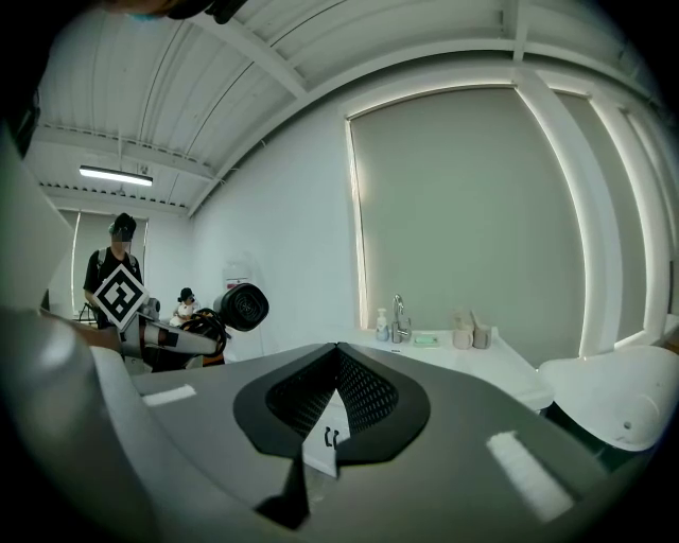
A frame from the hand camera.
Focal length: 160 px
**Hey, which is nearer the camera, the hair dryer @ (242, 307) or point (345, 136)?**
Going with the hair dryer @ (242, 307).

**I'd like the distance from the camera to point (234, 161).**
Somewhere near 162.6 cm.

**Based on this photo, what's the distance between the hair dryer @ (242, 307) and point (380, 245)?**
About 89.2 cm.

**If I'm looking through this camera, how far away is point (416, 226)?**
88.0 cm or so.

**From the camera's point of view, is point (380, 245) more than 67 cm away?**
Yep.

